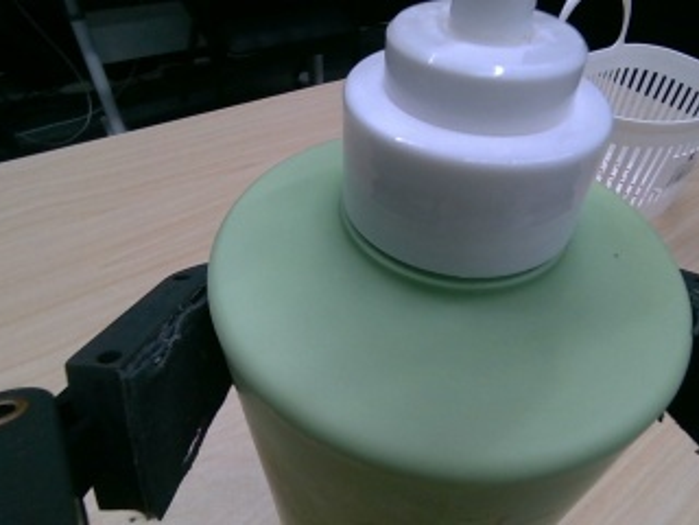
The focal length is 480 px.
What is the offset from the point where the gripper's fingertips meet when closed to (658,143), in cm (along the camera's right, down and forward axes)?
(18.2, -8.6, 17.9)

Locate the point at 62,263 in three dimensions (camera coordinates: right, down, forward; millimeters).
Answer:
(-197, 1, 346)

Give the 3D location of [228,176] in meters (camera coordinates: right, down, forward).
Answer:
(-0.104, -0.075, 0.421)

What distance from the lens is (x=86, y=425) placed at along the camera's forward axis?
0.066 meters

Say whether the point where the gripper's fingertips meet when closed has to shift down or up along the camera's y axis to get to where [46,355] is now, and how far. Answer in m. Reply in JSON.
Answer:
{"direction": "down", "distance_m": 0.046}

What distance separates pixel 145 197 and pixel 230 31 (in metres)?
1.004

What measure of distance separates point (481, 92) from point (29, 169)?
0.477 metres

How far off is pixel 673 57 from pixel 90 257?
1.558 feet

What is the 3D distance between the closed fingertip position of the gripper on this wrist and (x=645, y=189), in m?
0.288

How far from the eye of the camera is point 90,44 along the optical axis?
1.444 m

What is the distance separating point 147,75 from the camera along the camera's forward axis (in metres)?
1.860

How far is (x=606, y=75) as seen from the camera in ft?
1.279

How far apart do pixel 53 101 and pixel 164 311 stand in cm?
208.9

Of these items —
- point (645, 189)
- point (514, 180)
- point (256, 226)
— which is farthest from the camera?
point (645, 189)

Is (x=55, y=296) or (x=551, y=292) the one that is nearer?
(x=551, y=292)

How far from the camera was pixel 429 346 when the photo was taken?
2.39 inches

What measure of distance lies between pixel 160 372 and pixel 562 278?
6.0 centimetres

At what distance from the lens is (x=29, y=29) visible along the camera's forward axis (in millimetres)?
1624

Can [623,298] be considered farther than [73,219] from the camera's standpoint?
No

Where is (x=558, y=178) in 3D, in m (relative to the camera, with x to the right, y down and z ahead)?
(0.025, -0.010, 0.054)

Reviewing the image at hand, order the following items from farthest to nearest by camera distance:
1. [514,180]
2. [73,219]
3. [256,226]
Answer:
[73,219], [256,226], [514,180]

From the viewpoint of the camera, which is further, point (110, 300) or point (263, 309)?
point (110, 300)

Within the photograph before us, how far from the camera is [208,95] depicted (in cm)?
187.1

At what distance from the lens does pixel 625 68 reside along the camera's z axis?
0.385m

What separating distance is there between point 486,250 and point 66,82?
2078mm

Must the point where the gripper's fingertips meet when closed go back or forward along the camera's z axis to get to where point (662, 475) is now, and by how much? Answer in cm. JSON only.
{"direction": "forward", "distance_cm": 11.2}

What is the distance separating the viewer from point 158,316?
0.075 metres
